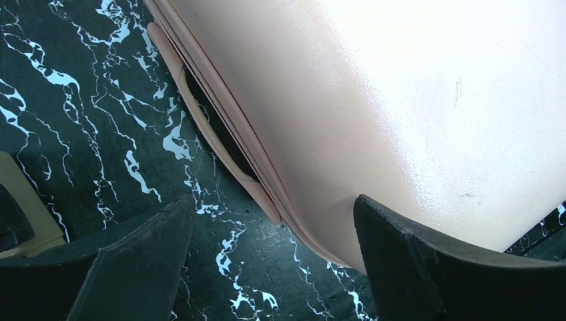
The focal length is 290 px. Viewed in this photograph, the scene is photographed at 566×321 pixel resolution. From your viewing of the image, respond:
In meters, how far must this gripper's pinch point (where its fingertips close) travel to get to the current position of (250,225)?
0.21

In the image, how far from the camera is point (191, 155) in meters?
0.34

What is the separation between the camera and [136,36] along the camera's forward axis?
1.071ft

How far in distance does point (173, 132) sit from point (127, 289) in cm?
27.2

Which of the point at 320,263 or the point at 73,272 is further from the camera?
the point at 320,263

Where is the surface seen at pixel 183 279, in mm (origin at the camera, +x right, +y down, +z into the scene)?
(-110, 135, 334)

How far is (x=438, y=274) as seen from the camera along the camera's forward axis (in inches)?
2.81

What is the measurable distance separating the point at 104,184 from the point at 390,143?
30.0 cm

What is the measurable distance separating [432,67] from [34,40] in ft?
1.26

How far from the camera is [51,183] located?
0.31 m

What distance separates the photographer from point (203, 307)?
1.111 ft

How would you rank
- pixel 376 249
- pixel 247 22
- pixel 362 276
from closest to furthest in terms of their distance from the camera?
pixel 376 249, pixel 247 22, pixel 362 276

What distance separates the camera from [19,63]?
0.30 meters

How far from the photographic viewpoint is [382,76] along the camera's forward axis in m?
0.16

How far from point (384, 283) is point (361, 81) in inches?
4.12

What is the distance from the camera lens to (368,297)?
0.39 m

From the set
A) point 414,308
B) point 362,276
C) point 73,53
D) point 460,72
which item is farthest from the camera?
point 362,276

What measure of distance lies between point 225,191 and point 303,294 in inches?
6.48

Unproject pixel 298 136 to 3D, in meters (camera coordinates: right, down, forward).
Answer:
(0.012, -0.015, 0.161)

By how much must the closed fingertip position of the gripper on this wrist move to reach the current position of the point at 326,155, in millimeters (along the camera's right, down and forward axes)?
(30, -22, 12)

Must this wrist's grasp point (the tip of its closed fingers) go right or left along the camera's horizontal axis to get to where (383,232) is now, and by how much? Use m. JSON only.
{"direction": "right", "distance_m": 0.042}

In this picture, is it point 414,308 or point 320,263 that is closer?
point 414,308

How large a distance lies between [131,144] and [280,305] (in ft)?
0.86

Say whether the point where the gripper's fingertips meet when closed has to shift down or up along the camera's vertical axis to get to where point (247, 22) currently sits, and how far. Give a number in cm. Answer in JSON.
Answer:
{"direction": "up", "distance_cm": 9.1}

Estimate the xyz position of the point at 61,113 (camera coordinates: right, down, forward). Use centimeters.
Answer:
(-23.5, -5.4, 30.9)

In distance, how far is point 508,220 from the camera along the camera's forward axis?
19.4cm
